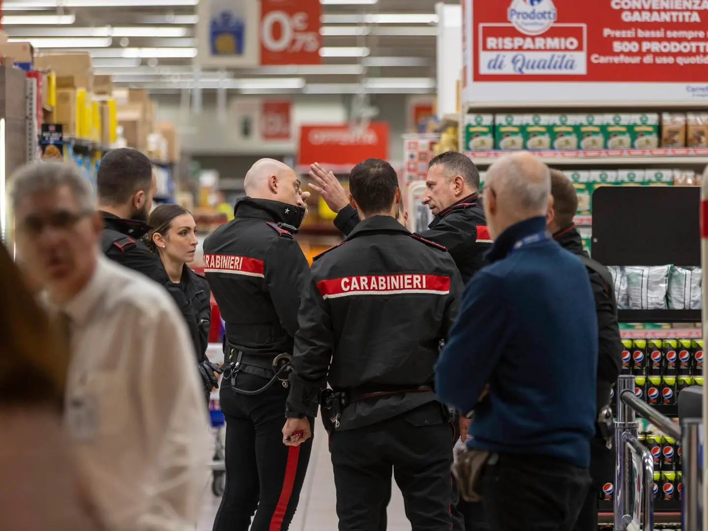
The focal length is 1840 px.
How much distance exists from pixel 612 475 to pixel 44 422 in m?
3.65

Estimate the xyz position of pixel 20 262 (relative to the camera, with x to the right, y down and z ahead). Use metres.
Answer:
(-0.64, -0.01, 3.50)

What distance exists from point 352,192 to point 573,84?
5221 millimetres

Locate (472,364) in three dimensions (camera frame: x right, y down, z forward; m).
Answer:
(0.31, 0.26, 4.77)

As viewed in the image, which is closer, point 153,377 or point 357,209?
point 153,377

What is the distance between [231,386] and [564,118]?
15.5 ft

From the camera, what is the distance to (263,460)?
7.21m

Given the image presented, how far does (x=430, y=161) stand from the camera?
880 centimetres

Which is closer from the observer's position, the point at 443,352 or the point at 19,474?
the point at 19,474

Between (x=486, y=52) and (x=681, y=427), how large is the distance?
6.89 metres

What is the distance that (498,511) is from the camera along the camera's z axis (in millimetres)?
4945

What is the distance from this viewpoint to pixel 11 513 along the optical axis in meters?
3.05

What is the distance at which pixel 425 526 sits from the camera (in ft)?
21.1

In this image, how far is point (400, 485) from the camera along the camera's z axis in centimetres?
655

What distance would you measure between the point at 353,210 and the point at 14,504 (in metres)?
4.70

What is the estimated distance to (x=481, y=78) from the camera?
38.2 feet

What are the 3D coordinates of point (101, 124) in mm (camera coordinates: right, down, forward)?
(-2133, -1191, 15500)

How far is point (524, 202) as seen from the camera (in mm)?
4922

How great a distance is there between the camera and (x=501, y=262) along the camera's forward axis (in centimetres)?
484

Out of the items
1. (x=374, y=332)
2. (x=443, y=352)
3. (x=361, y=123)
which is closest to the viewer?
(x=443, y=352)

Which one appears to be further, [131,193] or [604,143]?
[604,143]

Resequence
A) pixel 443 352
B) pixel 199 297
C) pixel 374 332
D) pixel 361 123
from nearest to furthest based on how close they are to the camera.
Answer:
1. pixel 443 352
2. pixel 374 332
3. pixel 199 297
4. pixel 361 123

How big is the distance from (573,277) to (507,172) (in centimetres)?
35
